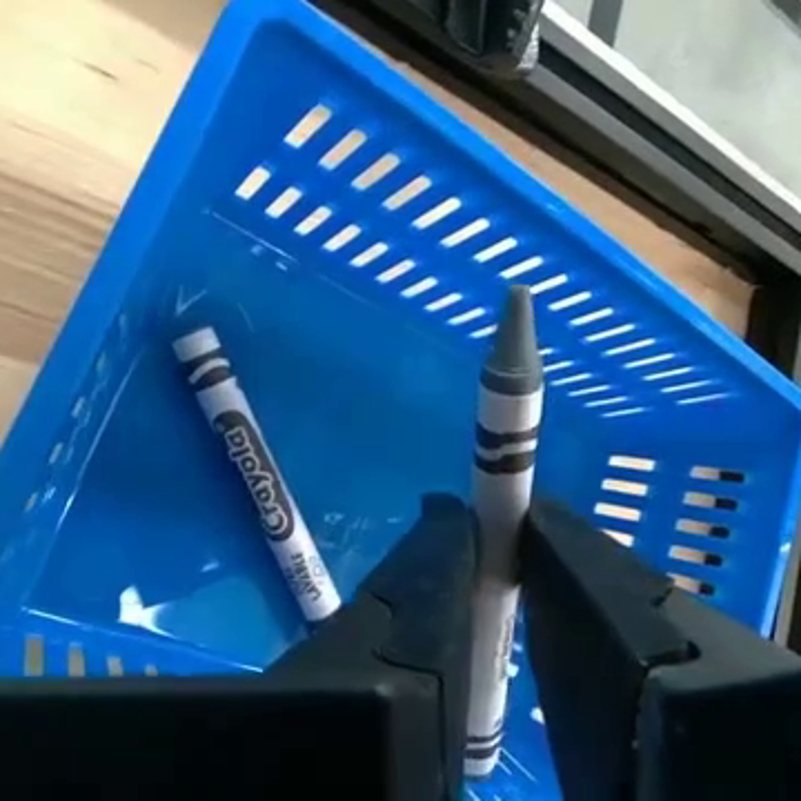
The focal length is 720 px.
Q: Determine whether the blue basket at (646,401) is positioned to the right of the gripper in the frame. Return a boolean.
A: true
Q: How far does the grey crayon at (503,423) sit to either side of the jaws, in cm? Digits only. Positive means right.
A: -0.2
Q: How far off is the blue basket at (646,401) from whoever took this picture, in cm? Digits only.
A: 18.7
